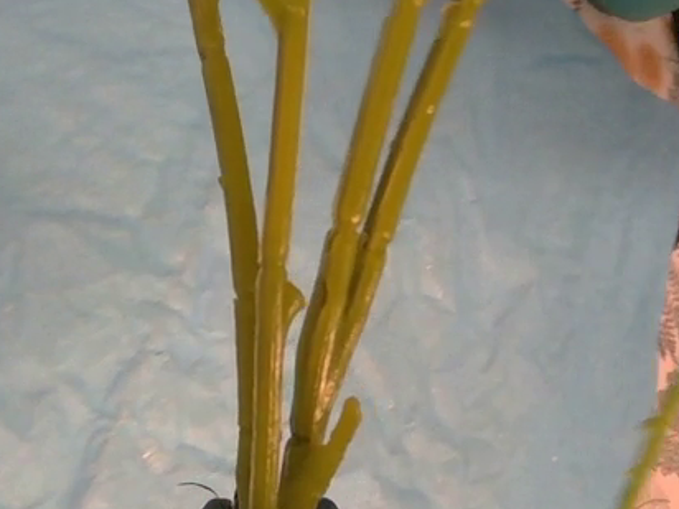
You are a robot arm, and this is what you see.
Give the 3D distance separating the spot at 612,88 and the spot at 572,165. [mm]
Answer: I'd say 70 millimeters.
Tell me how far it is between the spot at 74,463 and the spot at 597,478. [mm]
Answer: approx 263 millimeters
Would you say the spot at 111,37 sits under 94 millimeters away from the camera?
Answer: Nope.
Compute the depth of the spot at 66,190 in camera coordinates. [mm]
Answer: It's roughly 194 millimeters from the lens.
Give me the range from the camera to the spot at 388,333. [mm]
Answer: The spot at 388,333 sits about 272 millimeters away.
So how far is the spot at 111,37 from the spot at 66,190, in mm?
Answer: Just about 50 millimeters.
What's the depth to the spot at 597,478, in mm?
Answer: 354 millimeters.
